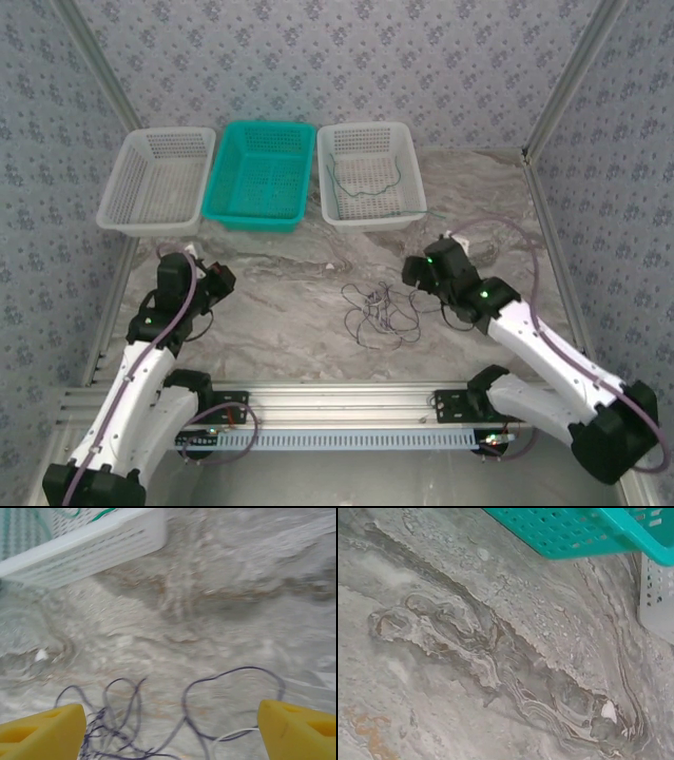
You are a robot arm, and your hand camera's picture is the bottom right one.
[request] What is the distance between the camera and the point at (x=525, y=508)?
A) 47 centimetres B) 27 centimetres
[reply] B) 27 centimetres
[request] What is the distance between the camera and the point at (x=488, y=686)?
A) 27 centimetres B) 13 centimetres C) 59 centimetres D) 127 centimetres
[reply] A) 27 centimetres
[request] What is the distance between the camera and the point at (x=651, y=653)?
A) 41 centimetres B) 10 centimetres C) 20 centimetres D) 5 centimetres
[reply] A) 41 centimetres
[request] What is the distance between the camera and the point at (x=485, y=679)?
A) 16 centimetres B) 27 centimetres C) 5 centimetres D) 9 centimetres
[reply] B) 27 centimetres
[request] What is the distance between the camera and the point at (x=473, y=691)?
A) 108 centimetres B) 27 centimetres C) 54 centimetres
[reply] B) 27 centimetres
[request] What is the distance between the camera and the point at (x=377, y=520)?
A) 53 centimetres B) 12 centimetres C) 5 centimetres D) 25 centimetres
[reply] D) 25 centimetres
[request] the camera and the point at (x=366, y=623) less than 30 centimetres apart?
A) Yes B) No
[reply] A) Yes
